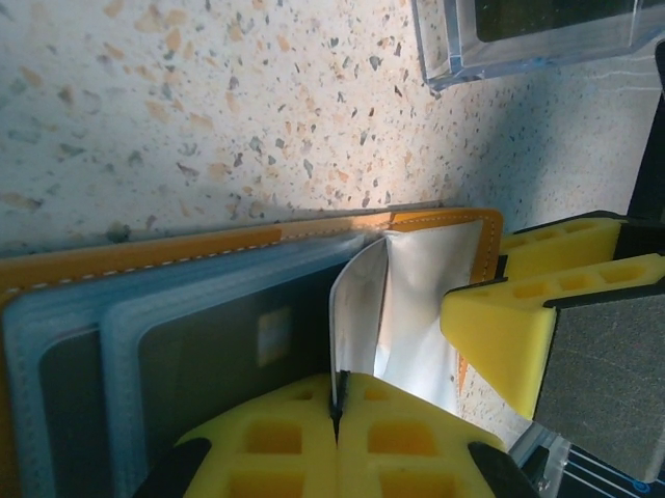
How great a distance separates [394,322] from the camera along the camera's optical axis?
124 millimetres

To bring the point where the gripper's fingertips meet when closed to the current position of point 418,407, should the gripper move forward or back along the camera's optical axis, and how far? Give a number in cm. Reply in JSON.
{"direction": "back", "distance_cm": 2.1}

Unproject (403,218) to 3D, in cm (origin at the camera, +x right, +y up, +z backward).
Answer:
(2.1, 0.9, -12.1)

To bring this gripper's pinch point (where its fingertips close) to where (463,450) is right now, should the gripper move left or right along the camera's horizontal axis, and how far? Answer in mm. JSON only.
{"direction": "right", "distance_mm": 18}

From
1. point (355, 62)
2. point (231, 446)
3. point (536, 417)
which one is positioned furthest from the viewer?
point (536, 417)

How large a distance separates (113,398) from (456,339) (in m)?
0.10

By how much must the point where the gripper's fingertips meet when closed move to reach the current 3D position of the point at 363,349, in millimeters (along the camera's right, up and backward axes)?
(7, 7, -16)

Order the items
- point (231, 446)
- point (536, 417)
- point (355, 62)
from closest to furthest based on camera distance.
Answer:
point (231, 446)
point (355, 62)
point (536, 417)

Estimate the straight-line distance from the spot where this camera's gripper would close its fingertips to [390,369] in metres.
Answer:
0.04

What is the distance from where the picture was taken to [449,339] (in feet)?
0.45

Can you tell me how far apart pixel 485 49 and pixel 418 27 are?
22mm

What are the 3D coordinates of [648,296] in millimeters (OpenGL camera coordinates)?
(75, -11, -95)

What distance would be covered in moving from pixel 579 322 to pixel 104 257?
0.11 m

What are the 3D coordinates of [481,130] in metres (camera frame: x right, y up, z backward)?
(0.055, 0.044, -0.148)

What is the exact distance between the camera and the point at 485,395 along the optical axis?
9.08 inches

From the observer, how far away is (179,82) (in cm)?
6.6

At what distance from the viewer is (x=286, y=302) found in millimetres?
87

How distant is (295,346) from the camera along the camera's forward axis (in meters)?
0.09

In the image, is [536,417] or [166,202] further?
[536,417]

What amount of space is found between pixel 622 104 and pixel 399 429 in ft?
1.15

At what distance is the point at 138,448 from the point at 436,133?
0.11 m

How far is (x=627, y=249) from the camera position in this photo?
0.469 feet

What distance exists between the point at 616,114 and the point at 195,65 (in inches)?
13.48

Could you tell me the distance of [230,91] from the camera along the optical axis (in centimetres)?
7.3

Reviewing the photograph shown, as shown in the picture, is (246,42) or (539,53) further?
(539,53)

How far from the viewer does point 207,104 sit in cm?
7.1

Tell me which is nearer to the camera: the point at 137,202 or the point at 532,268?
the point at 137,202
